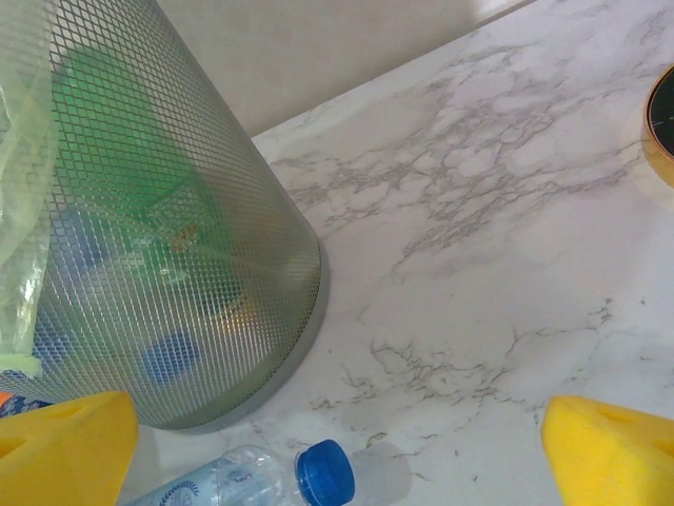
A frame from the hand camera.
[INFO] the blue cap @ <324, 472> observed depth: 8.2 in
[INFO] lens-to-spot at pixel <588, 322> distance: 9.2 in
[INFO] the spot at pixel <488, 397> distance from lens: 9.2 in
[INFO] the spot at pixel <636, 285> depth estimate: 9.1 in
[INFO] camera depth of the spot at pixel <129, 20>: 7.0 in
